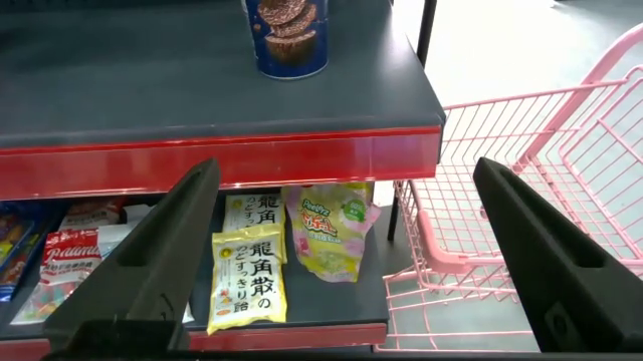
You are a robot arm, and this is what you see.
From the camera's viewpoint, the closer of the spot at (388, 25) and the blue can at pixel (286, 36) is the blue can at pixel (286, 36).
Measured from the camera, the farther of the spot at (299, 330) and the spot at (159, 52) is the spot at (299, 330).
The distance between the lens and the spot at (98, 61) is 33.2 centimetres.
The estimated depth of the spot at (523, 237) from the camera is 9.0 centimetres.
